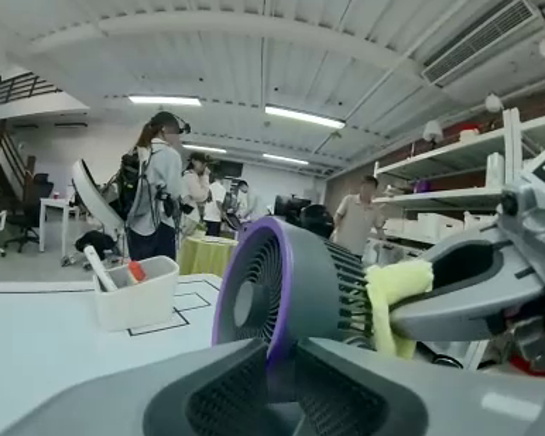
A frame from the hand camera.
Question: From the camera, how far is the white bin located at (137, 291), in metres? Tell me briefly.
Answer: 0.27 m.

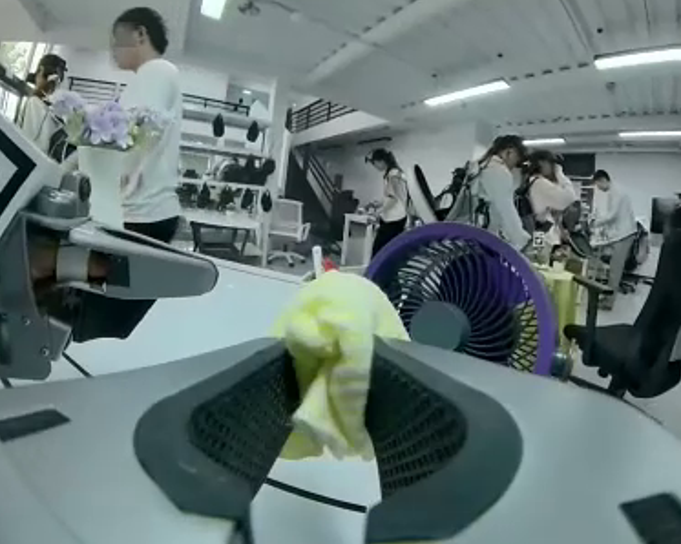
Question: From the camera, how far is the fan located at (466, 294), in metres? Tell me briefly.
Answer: 0.19 m.

